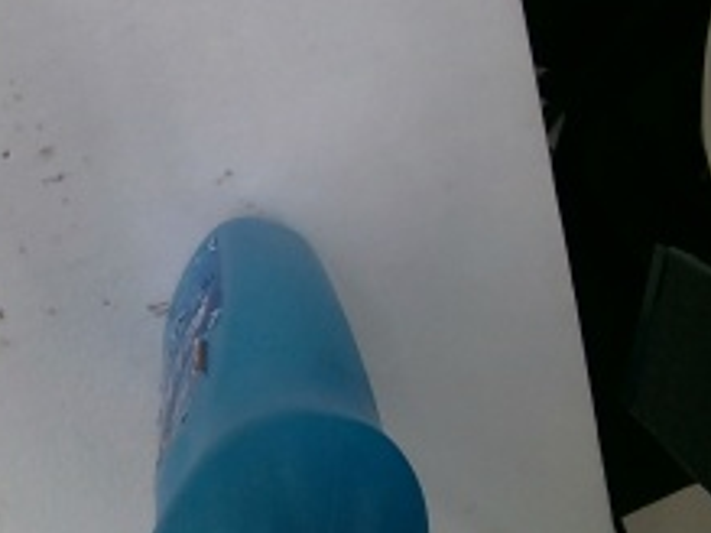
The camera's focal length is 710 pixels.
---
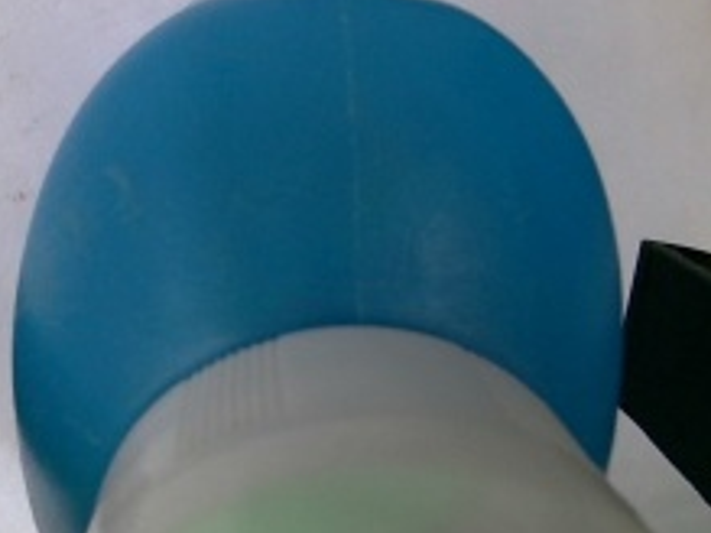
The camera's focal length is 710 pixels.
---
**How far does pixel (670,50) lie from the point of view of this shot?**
9.0 inches.

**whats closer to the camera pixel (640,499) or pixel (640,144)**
Pixel (640,144).

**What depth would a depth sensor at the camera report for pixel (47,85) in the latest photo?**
7.9 inches.

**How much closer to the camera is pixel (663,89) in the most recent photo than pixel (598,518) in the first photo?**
4.4 inches.

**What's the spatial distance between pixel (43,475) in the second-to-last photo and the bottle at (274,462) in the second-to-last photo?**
8.2 inches.

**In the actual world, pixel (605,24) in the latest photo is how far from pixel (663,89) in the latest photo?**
1.1 inches.

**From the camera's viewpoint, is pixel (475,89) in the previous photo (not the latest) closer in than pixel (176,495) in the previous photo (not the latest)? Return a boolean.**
False

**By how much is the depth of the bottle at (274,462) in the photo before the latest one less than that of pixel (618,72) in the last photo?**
4.0 inches.

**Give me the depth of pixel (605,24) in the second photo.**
8.7 inches.

